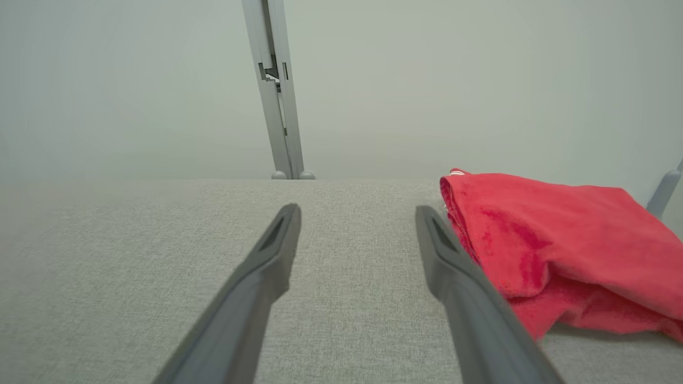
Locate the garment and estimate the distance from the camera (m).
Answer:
[571, 249], 0.193 m

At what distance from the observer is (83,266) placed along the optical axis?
11.36 inches

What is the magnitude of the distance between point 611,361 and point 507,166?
1.917 ft

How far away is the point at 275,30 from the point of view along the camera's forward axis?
1.982 feet

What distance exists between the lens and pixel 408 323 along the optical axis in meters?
0.219

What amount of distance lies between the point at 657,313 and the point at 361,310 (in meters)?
0.207

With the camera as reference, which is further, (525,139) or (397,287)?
(525,139)

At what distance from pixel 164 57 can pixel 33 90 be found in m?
0.391

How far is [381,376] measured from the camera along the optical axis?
189 mm

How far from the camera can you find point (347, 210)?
0.354 m

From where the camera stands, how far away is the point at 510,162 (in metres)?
0.694

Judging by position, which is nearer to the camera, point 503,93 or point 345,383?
point 345,383

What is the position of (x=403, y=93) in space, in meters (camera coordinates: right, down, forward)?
(0.137, -0.221, 0.641)

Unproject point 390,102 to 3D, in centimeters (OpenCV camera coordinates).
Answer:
(11.2, -20.4, 65.3)

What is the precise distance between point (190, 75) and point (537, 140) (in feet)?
2.688

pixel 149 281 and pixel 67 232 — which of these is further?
pixel 67 232

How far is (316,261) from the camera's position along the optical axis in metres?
0.277

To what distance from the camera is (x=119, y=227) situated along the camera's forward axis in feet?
1.139
